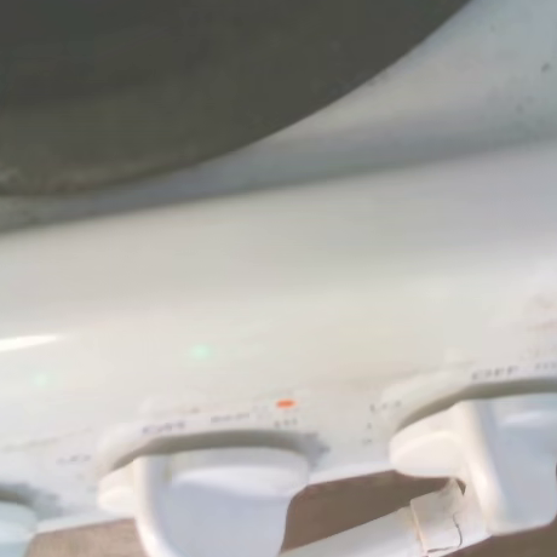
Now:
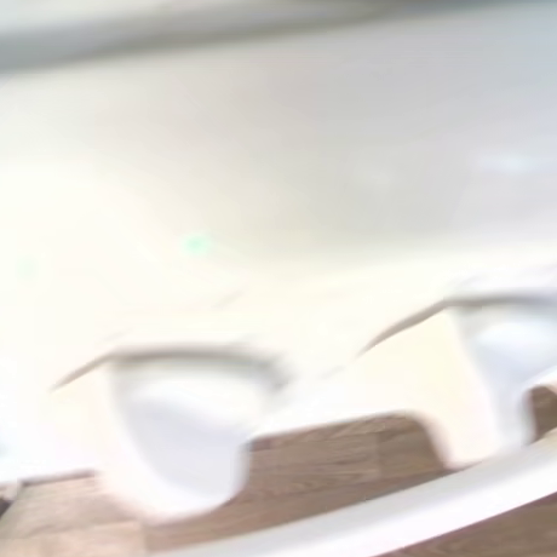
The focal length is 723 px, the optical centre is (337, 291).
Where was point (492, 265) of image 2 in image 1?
[165, 421]
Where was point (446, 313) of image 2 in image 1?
[141, 457]
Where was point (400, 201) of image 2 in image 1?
[12, 393]
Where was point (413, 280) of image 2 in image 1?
[92, 435]
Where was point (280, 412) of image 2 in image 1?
[56, 520]
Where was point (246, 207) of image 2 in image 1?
out of view
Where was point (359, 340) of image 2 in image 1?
[89, 471]
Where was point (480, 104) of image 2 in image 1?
[51, 319]
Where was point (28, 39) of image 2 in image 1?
out of view
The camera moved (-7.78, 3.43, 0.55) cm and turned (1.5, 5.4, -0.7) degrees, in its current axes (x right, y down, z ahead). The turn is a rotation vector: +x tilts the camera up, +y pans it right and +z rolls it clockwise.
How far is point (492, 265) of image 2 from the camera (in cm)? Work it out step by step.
Same point in image 1: (165, 421)
Lens distortion: small
Without the rotation = (165, 421) rotated by (-1.5, -5.4, 0.7) degrees = (88, 442)
Parallax in x = 88 − 492 = -404 px
Pixels from centre = 88 − 337 = -249 px
Depth = (focal length × move right − pixels from centre × move ahead) / parallax = (723 × (-7.78) − (-249) × 0.55) / (-404) = (-5624.94 − (-136.95)) / (-404) = -5487.99 / (-404) = 13.6 cm
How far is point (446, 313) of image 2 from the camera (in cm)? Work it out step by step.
Same point in image 1: (141, 457)
Lens distortion: small
Without the rotation = (141, 457) rotated by (-1.5, -5.4, 0.7) degrees = (62, 480)
Parallax in x = 62 − 446 = -384 px
Pixels from centre = 62 − 337 = -275 px
Depth = (focal length × move right − pixels from centre × move ahead) / parallax = (723 × (-7.78) − (-275) × 0.55) / (-384) = (-5624.94 − (-151.25)) / (-384) = -5473.69 / (-384) = 14.3 cm
